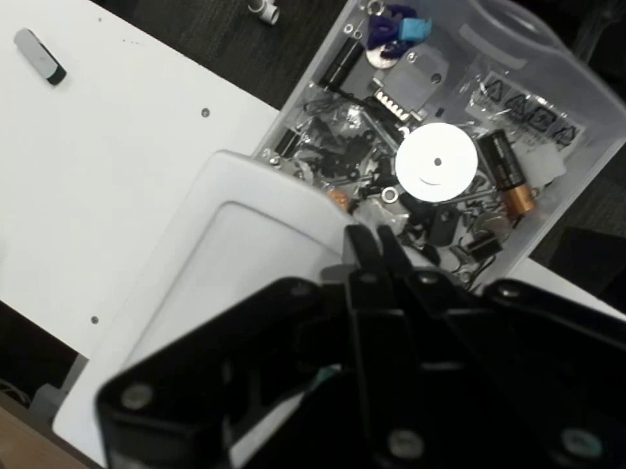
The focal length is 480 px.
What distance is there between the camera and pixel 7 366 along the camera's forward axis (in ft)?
4.37

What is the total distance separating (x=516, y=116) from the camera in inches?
11.10

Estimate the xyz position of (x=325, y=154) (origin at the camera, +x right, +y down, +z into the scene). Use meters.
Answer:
(0.007, -0.048, 0.287)

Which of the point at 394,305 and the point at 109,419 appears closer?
the point at 109,419

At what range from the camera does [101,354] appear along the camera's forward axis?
0.26 metres

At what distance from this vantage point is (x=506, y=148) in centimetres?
28.6

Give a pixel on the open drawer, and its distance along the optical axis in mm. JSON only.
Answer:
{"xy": [591, 97], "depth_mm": 258}

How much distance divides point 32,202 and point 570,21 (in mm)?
1090

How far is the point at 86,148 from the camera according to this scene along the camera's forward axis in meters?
0.44

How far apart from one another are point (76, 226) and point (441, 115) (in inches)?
13.70

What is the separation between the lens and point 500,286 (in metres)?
0.12

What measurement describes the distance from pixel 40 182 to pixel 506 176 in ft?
1.34

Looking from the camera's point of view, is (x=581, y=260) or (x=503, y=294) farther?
(x=581, y=260)

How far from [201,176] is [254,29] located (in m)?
1.09

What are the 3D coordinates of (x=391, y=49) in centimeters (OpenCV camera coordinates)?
(4.5, -10.8, 28.3)

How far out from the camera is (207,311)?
0.839ft

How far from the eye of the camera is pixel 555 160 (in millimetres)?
285

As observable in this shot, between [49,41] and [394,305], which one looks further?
[49,41]
